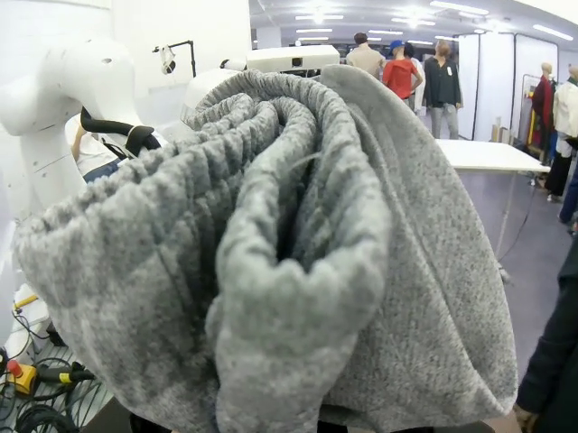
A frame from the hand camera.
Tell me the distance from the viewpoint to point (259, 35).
536cm

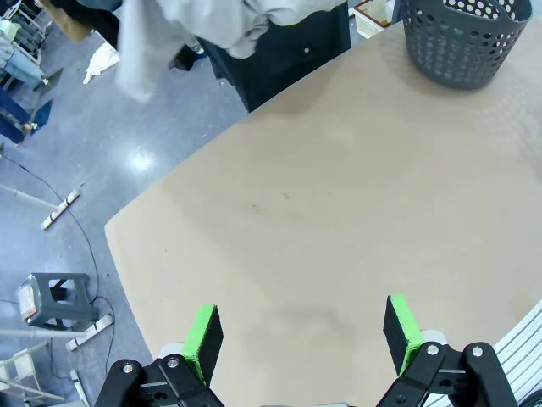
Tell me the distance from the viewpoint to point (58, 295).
160cm

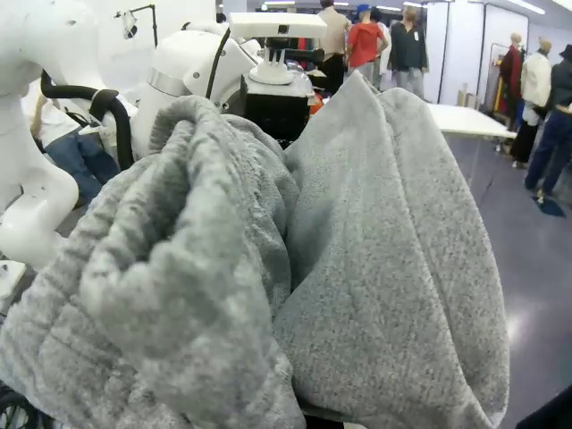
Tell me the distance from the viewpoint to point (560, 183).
282cm

